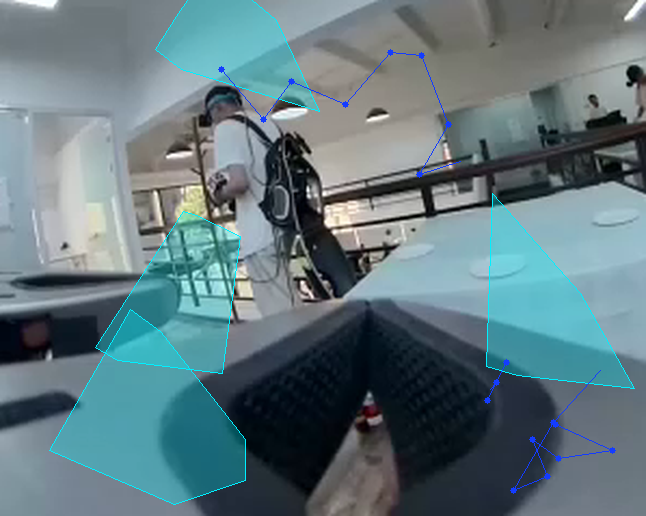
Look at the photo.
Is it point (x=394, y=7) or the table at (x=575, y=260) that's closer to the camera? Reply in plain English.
Of point (x=394, y=7) and the table at (x=575, y=260), the one in front from the camera's view is the table at (x=575, y=260).
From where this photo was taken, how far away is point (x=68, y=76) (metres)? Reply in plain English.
Point (x=68, y=76) lies at roughly 2.87 m from the camera.
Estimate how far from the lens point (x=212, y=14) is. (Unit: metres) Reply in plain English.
The distance from the camera to point (x=212, y=14) is 2.35 m.
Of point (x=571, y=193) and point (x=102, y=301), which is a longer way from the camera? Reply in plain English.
Of point (x=571, y=193) and point (x=102, y=301), the one sitting further away is point (x=571, y=193).
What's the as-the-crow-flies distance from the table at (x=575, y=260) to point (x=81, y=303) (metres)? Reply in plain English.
The distance from the table at (x=575, y=260) to point (x=81, y=303) is 0.91 m.
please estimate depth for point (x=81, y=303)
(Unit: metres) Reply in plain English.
The picture puts point (x=81, y=303) at a depth of 0.14 m.
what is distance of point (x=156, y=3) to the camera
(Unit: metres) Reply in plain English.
The distance between the lens and point (x=156, y=3) is 2.79 m.
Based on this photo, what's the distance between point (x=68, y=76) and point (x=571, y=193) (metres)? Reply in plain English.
Straight-line distance, point (x=68, y=76) to point (x=571, y=193): 4.71 m.
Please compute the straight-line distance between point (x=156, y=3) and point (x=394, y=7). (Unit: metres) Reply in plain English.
Taking depth into account, point (x=156, y=3) and point (x=394, y=7) are 2.95 m apart.
